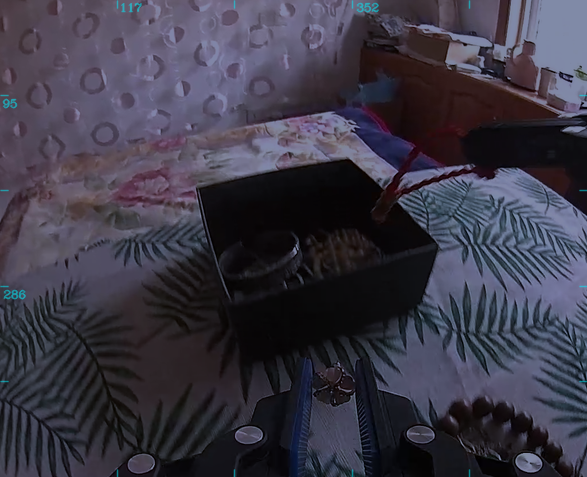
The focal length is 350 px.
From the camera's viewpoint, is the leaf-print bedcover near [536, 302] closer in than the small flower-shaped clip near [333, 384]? nope
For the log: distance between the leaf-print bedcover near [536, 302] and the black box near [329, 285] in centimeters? About 17.8 centimeters, straight-line.
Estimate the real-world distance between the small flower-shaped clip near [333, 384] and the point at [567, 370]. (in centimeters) It's about 18.5 centimeters.
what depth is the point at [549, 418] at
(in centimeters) Looks like 15.1 centimeters.
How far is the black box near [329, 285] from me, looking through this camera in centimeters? The camera is 18.2 centimeters from the black box near [329, 285].
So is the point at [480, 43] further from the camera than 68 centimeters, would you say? yep
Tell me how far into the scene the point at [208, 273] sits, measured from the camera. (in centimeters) That's 26.8 centimeters.
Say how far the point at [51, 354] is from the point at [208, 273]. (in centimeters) ~14.2 centimeters
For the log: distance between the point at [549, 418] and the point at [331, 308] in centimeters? It comes to 15.5 centimeters.
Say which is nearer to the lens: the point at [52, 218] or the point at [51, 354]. Looks like the point at [51, 354].
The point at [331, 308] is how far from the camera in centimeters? About 19.4 centimeters from the camera.
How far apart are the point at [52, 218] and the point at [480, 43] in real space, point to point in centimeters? My estimate is 198.8 centimeters.
